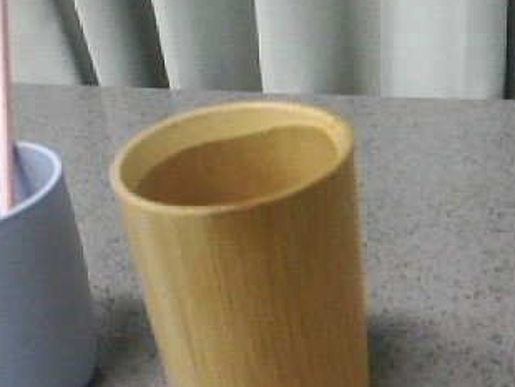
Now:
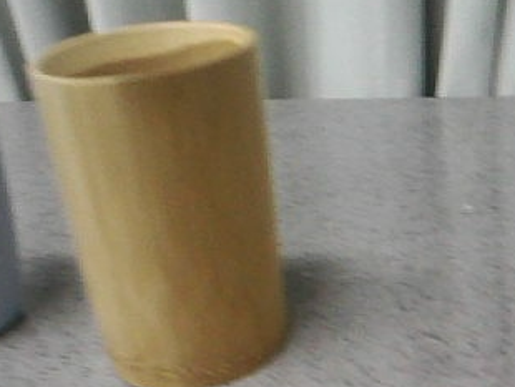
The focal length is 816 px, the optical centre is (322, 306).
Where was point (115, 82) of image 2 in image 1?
[206, 212]
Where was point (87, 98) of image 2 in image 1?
[175, 227]
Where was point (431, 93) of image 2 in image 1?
[512, 95]
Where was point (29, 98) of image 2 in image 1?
[88, 82]
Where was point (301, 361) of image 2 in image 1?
out of view
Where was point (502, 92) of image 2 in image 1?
out of view
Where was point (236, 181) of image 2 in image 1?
[333, 299]
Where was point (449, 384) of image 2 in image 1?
out of view
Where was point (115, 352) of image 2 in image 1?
out of view
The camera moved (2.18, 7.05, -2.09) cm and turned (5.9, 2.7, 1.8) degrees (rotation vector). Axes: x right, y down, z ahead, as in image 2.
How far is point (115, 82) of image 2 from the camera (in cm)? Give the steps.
In image 1: (206, 212)
Lens distortion: small
Corrected for the turn = (206, 212) rotated by (-5.9, -2.7, -1.8) degrees = (166, 300)
Shift in y = 300 − 82 = 218 px
Pixels from centre = 300 − 306 = -6 px
Depth = (focal length × move down − pixels from centre × move ahead) ÷ shift = (816 × 7.05 − (-6) × (-2.09)) ÷ 218 = (5752.8 − 12.54) ÷ 218 = 5740.26 ÷ 218 = 26.3 cm
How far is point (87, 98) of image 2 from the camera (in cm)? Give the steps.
In image 1: (175, 227)
Lens distortion: small
Corrected for the turn = (175, 227) rotated by (-5.9, -2.7, -1.8) degrees = (135, 316)
Shift in y = 316 − 98 = 218 px
Pixels from centre = 316 − 306 = 10 px
Depth = (focal length × move down − pixels from centre × move ahead) ÷ shift = (816 × 7.05 − 10 × (-2.09)) ÷ 218 = (5752.8 − (-20.9)) ÷ 218 = 5773.7 ÷ 218 = 26.5 cm
